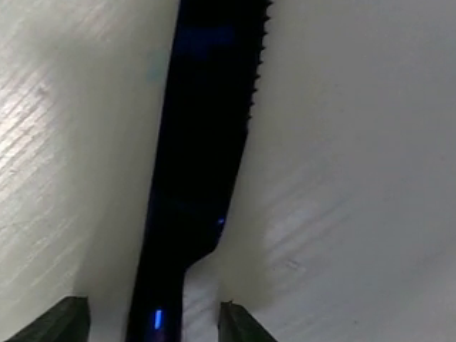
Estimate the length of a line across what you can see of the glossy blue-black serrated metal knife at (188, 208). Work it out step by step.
Physical size ≈ 1.8 cm
Edge pixels: (149, 202), (225, 215)
Size in pixels = √((225 - 149)² + (215 - 202)²) = 77 px
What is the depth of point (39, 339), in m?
0.11
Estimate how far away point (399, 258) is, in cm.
14.3
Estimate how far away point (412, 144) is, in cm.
13.0
